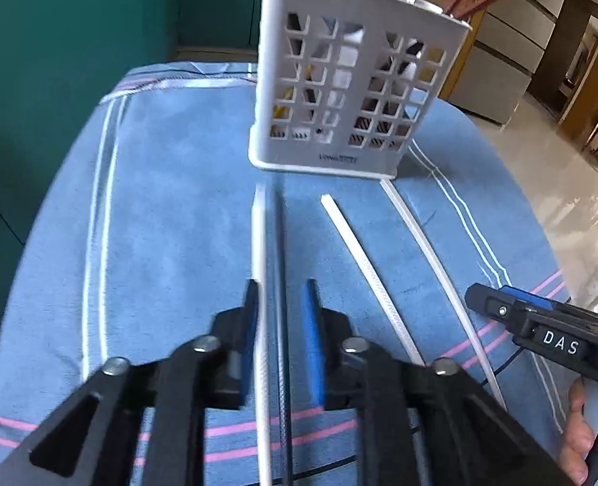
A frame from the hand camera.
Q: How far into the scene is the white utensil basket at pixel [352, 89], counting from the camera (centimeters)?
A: 18.1 centimeters.
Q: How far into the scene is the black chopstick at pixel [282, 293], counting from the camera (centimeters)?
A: 18.2 centimeters.
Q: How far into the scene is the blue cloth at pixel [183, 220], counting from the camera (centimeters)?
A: 19.5 centimeters.
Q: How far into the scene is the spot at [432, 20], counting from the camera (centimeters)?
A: 13.1 centimeters.
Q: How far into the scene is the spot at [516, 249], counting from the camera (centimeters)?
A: 24.7 centimeters.
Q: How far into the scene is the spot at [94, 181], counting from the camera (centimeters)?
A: 19.4 centimeters.
